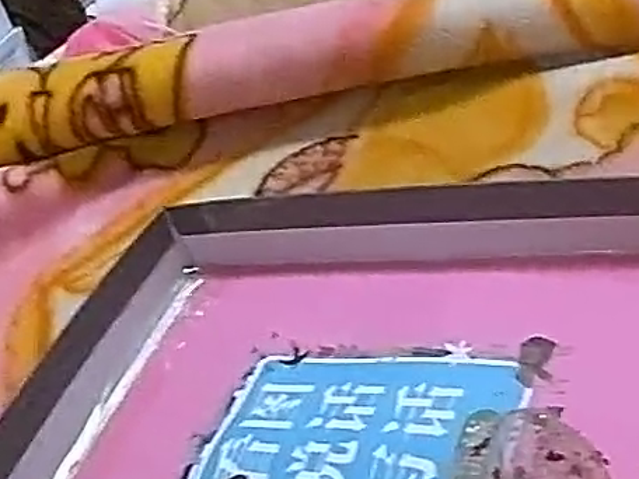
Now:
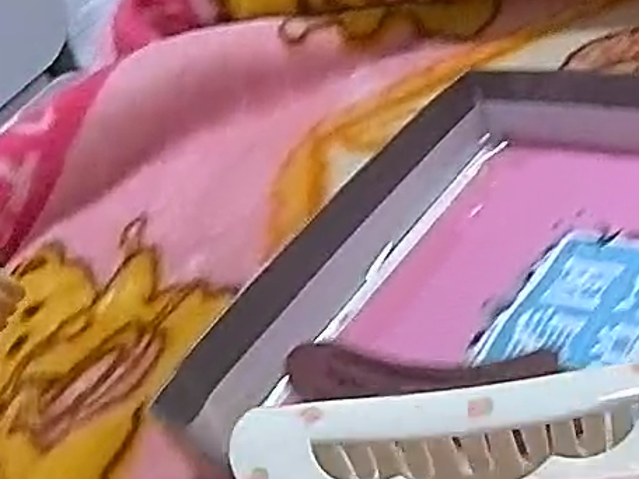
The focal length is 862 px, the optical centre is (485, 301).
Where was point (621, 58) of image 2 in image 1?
[312, 172]
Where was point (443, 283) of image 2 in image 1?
[153, 421]
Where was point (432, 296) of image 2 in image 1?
[144, 435]
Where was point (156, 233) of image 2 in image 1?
out of view
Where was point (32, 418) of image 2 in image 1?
out of view
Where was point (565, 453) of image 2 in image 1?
moved
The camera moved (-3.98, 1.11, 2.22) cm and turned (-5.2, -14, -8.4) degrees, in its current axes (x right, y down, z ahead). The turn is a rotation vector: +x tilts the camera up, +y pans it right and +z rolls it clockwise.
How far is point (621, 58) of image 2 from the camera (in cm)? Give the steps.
In image 1: (312, 172)
Lens distortion: too large to triangulate
Depth by eye ≈ 45.1 cm
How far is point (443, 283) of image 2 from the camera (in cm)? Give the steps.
In image 1: (153, 421)
Lens distortion: too large to triangulate
Depth by eye ≈ 35.5 cm
